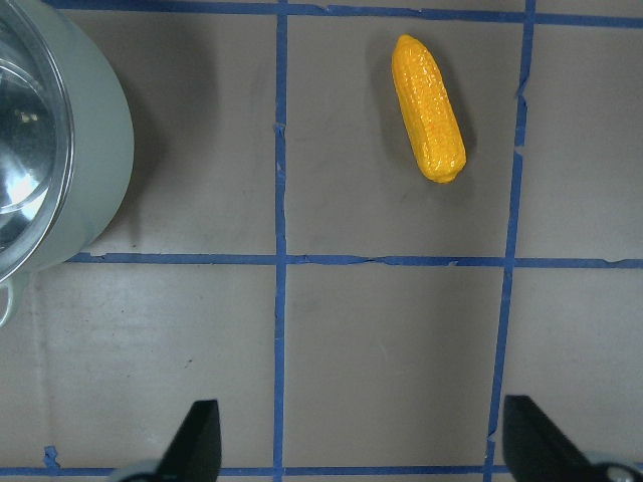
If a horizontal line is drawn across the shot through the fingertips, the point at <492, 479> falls below it.
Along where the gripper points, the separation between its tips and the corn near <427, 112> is 0.271 metres.
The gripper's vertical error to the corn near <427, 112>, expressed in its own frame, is 0.149 metres up.
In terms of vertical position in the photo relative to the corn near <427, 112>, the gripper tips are further down.
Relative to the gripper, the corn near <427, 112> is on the right.
